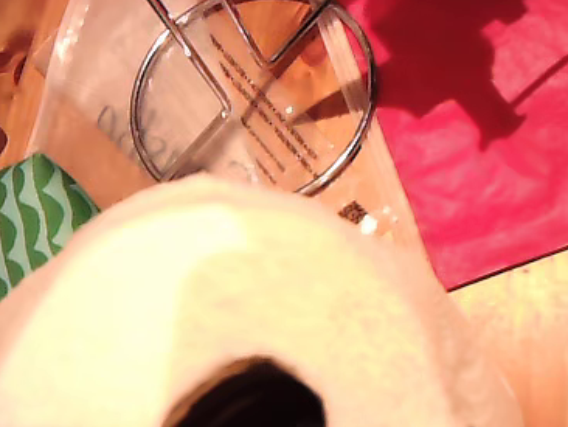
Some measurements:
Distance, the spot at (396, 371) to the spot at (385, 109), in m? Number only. 0.281
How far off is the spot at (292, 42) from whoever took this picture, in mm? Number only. 397
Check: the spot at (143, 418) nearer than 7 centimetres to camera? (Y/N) N
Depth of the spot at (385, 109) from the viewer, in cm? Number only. 36.6
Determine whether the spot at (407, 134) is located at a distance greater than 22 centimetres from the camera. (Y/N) Y
